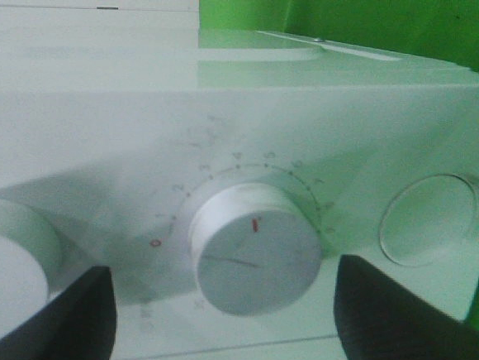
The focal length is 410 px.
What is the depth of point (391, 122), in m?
0.117
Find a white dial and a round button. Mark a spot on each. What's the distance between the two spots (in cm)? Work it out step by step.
White dial: at (255, 249), depth ≈ 11.0 cm
Round button: at (429, 218), depth ≈ 13.0 cm
Difference in the image plane ≈ 5.6 cm
Depth difference = 13.0 − 11.0 = 2.0 cm
Straight-line distance = √(difference in the image plane² + depth difference²) = √(5.6² + 2.0²) = 5.9 cm
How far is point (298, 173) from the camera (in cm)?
11.9
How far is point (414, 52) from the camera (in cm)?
20.7
